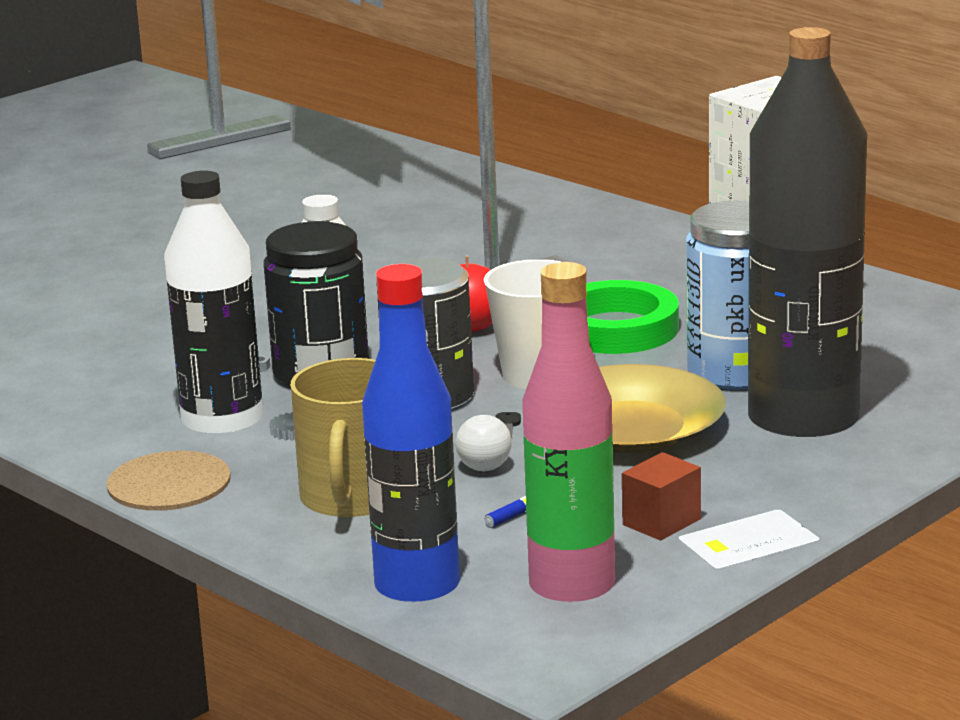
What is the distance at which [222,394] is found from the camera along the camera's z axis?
183.1cm

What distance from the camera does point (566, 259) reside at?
2.163m

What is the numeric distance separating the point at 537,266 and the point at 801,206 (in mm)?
283

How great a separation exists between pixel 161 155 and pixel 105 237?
0.773 ft

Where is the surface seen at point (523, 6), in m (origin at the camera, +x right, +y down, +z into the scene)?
(0.110, -0.891, 5.817)

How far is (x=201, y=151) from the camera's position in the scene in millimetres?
2502

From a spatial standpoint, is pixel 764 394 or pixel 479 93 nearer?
pixel 764 394

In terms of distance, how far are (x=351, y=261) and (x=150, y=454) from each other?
0.759ft

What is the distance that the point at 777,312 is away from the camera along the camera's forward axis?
69.31 inches

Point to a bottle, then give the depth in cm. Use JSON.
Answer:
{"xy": [212, 313], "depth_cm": 180.3}

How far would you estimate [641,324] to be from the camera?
1.951 meters

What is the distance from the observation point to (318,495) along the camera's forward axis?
5.589ft

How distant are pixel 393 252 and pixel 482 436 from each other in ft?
1.624

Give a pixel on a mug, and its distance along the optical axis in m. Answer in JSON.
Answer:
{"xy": [332, 436], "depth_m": 1.650}

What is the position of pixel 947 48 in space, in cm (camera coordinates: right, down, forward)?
(96.3, -64.1, 475.1)

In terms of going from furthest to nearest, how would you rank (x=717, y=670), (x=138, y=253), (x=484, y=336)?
(x=717, y=670) > (x=138, y=253) > (x=484, y=336)

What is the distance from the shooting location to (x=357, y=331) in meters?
1.904

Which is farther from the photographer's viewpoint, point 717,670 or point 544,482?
point 717,670

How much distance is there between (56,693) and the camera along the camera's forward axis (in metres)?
3.016
